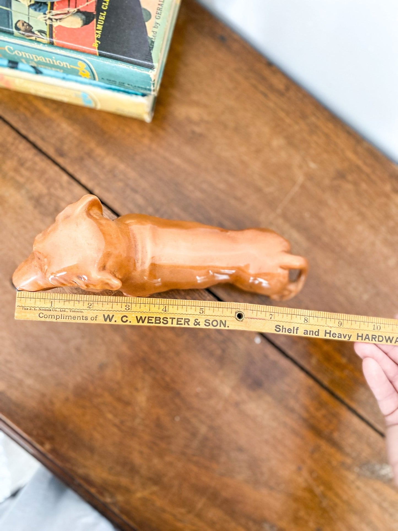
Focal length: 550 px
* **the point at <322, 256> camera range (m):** 0.46
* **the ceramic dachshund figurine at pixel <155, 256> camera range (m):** 0.37
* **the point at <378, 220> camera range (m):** 0.47
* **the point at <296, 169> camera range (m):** 0.47
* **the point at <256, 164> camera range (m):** 0.46
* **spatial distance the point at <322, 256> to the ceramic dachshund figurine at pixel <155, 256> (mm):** 158
